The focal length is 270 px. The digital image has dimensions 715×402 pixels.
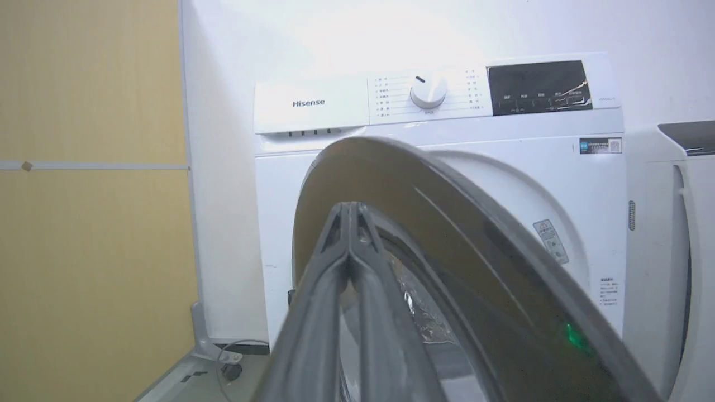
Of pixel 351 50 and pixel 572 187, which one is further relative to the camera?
pixel 351 50

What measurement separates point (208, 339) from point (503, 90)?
1260mm

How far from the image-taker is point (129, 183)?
31.80 inches

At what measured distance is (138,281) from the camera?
2.684ft

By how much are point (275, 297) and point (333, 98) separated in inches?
14.32

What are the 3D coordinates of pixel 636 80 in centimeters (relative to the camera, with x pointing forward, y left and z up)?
(88.0, -97.3, 39.1)

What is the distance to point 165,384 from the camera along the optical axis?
2.935ft

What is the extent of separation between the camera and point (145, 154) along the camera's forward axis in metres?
0.864

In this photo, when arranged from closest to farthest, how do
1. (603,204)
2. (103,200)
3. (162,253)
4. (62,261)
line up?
(603,204), (62,261), (103,200), (162,253)

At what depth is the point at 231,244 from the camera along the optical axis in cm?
106.6

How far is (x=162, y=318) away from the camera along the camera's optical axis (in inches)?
35.11

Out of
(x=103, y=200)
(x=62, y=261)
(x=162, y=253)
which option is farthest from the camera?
(x=162, y=253)

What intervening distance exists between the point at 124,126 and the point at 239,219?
0.468m

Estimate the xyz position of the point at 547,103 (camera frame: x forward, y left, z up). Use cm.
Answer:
(41.8, -30.3, 14.2)

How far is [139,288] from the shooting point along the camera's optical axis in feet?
2.681

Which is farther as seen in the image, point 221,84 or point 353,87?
point 221,84

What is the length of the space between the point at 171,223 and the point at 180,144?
29.5 centimetres

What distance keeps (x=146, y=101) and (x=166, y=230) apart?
43.6 cm

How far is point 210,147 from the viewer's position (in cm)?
105.1

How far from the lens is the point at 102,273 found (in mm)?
713

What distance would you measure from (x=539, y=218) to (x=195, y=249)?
1127 millimetres

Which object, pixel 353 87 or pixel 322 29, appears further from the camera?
pixel 322 29

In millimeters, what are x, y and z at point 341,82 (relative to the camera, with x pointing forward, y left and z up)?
(472, 23, 193)
